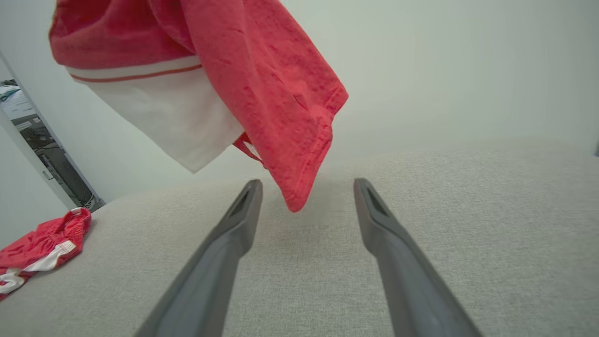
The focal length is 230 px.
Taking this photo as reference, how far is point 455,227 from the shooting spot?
25.7cm

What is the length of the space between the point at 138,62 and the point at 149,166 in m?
0.973

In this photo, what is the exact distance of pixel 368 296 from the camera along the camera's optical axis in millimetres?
214

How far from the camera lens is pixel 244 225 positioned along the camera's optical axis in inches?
3.31

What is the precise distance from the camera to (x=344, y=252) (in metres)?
0.262

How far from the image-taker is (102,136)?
94.8 cm

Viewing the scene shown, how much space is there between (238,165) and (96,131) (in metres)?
0.630

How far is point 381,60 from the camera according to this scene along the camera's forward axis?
656mm

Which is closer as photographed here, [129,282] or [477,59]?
[129,282]

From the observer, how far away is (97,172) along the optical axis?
41.34 inches

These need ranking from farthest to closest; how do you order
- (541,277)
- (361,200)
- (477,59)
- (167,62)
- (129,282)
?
(477,59) → (129,282) → (541,277) → (167,62) → (361,200)

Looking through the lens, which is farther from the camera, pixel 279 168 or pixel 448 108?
pixel 448 108

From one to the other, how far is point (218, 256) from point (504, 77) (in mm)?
867

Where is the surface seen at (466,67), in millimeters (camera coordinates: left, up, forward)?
(-467, 281, 632)

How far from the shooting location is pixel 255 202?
0.319ft

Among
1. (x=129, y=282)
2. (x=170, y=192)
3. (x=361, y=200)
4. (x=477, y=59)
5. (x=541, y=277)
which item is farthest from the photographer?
(x=477, y=59)

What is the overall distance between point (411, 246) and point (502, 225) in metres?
0.258

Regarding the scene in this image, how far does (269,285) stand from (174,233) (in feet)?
0.708

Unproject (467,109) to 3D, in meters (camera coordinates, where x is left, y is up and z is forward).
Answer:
(-0.504, 0.174, 0.681)

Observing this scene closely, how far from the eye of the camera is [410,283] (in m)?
0.062

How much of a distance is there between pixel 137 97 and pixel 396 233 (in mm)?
206

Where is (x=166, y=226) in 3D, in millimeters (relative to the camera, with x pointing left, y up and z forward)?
(232, -103, 402)

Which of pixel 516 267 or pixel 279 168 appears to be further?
pixel 516 267
